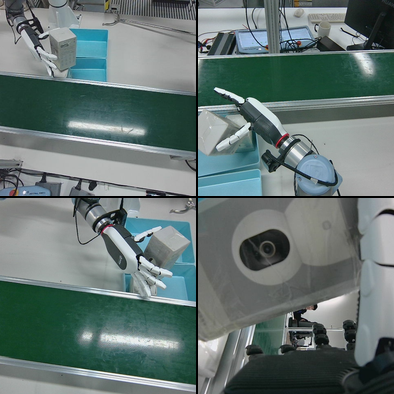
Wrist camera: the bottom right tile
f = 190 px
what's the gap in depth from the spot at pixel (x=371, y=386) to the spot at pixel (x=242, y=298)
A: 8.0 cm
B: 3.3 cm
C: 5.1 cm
A
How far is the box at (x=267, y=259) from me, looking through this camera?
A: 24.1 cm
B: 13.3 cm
B
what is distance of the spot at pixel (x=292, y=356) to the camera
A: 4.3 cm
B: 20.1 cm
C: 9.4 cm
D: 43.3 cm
C
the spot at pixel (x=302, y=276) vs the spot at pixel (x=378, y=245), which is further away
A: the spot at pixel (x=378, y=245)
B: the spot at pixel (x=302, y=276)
B
